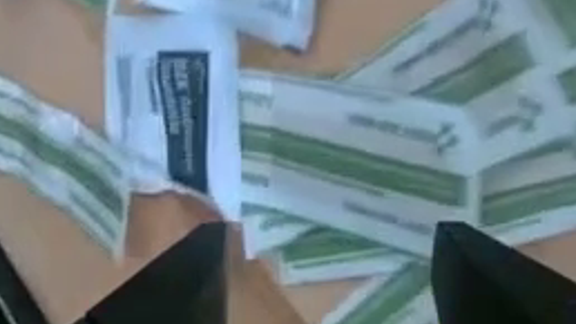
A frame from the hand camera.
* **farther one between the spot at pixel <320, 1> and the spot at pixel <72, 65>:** The spot at pixel <72, 65>.
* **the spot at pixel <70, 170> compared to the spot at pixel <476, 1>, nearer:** The spot at pixel <476, 1>.
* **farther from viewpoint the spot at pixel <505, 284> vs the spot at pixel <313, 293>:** The spot at pixel <313, 293>.
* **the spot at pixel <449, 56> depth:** 5.7 inches.
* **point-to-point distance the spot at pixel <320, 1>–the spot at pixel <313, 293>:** 2.8 inches.
